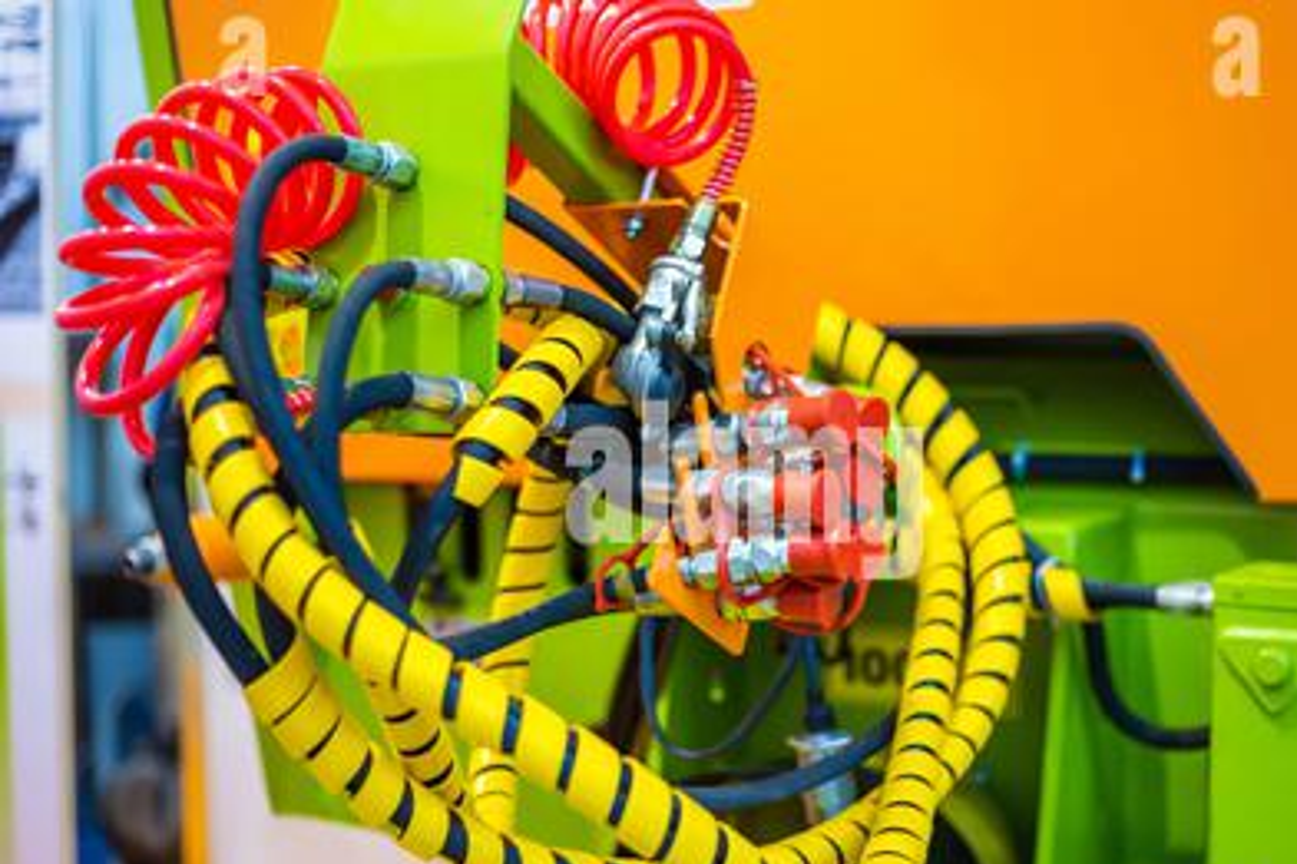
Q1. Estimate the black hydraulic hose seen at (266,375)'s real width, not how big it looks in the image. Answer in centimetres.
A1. Approx. 2.6 cm.

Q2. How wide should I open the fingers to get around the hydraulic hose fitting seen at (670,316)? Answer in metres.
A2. Approx. 0.056 m.

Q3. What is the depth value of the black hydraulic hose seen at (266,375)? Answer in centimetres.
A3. Approx. 168.2 cm.

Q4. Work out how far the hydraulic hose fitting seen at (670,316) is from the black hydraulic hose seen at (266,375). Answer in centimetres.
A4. Approx. 37.4 cm.

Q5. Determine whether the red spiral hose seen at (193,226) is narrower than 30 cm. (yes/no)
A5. Yes.

